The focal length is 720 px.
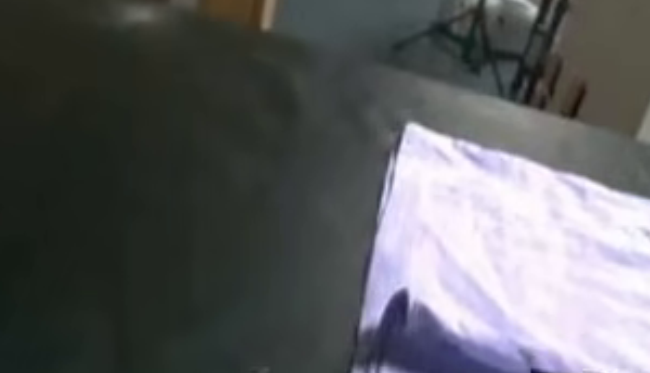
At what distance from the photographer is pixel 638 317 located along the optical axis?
13.40 inches

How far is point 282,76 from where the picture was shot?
515 mm

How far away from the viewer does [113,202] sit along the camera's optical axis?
33.2 centimetres

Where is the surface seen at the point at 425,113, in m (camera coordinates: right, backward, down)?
(0.074, -0.514, -0.052)

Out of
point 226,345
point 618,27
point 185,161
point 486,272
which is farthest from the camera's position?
point 618,27

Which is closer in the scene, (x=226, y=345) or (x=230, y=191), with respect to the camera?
(x=226, y=345)

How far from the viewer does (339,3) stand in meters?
3.932

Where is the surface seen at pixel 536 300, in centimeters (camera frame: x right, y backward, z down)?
(10.1, -33.2, 5.5)

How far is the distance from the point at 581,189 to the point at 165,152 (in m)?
0.260

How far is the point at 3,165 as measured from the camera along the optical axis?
1.113 ft

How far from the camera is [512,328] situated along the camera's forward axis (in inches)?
12.00

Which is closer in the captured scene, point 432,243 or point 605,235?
point 432,243

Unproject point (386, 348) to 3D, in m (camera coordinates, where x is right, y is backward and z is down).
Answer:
(0.025, -0.278, 0.064)

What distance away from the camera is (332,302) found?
302 mm

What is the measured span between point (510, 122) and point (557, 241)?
0.568ft

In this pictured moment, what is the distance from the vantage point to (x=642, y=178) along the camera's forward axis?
0.502 metres

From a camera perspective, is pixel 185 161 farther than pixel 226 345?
Yes

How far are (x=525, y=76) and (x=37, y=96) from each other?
3149 mm

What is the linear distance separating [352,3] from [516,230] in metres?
3.751

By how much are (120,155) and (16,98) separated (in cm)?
7.6

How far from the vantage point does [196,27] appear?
56.1cm

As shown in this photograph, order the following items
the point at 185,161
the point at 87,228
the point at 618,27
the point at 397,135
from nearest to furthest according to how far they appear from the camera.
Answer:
the point at 87,228 → the point at 185,161 → the point at 397,135 → the point at 618,27

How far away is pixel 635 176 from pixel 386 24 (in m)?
3.378
